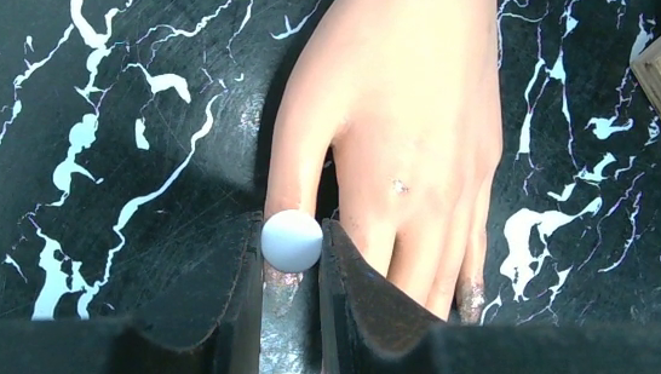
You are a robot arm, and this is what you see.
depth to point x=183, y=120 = 18.5 cm
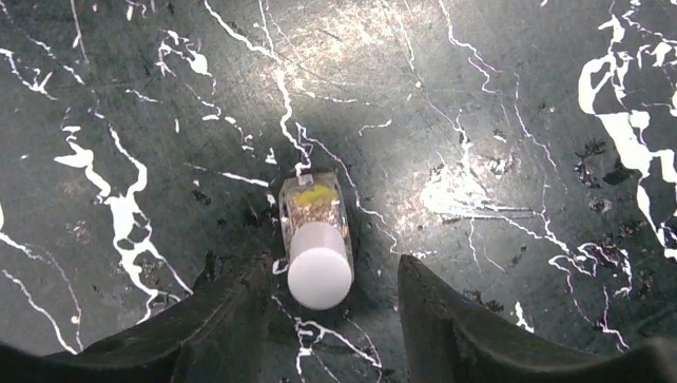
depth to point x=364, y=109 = 17.1 cm
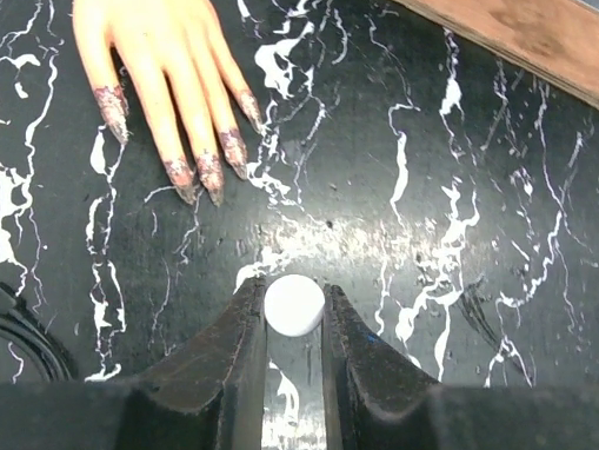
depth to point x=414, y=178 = 34.6 cm
